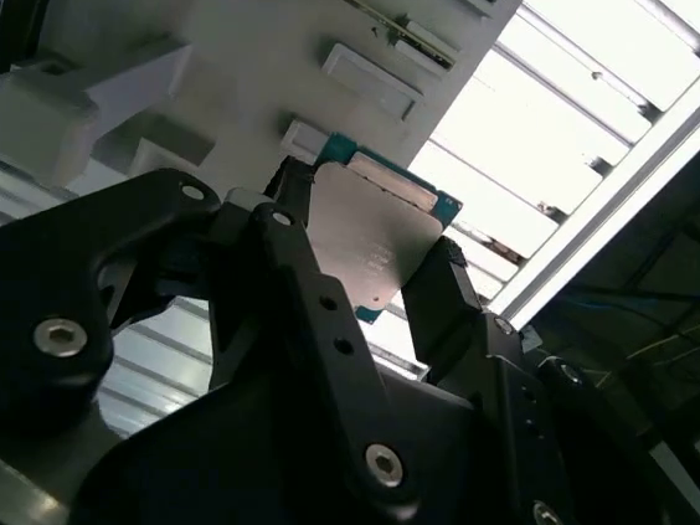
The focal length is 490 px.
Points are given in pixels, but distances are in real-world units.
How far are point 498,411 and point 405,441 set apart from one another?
28mm

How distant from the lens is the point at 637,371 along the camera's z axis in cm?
144.6

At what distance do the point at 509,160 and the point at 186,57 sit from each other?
201mm

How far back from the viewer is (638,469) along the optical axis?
93mm

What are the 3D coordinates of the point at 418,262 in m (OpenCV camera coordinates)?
(0.022, 0.000, 0.158)

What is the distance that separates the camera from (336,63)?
260 millimetres

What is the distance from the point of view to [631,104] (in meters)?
0.291

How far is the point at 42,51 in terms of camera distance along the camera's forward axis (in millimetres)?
265

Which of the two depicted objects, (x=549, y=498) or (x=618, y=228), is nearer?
(x=549, y=498)

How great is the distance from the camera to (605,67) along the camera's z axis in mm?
280

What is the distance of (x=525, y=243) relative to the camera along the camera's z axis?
0.336 meters

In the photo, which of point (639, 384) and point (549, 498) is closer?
point (549, 498)

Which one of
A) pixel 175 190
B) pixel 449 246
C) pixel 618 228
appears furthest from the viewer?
pixel 618 228

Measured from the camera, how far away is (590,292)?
128.9cm

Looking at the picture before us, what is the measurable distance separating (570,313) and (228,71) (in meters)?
1.264

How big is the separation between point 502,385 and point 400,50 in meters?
0.199

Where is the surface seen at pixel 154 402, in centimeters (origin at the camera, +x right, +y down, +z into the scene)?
(-16.6, 11.9, 41.4)

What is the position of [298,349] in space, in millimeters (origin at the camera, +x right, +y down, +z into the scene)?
(-8, 14, 78)

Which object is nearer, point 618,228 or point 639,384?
point 618,228

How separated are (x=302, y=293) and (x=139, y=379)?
0.366 metres

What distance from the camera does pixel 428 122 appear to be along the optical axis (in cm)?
28.7

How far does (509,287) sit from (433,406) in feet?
0.925

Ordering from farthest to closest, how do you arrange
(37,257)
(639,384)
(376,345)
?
1. (639,384)
2. (376,345)
3. (37,257)
